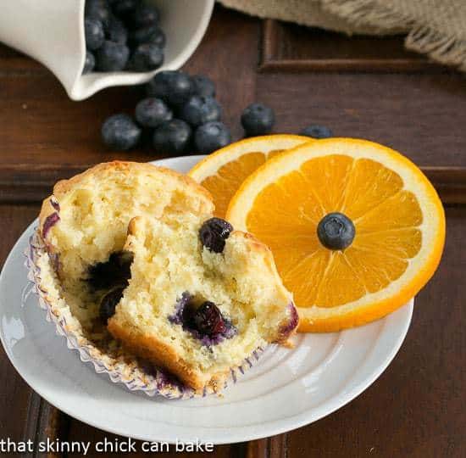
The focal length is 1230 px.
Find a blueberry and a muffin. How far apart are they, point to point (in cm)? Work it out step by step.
Blueberry: at (170, 86), depth ~ 51.3 cm
Muffin: at (127, 276), depth ~ 39.2 cm
Offset in the image plane ~ 7.5 cm
Depth offset = 51.3 - 39.2 = 12.1 cm
Straight-line distance = sqrt(offset in the image plane**2 + depth offset**2) = sqrt(7.5**2 + 12.1**2) = 14.2 cm
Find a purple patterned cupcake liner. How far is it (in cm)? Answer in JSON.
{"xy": [99, 358], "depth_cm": 37.3}
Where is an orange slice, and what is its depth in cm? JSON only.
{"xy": [375, 220], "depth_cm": 42.6}
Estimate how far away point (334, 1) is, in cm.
56.3
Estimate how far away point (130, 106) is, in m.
0.53
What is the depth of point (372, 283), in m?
0.41
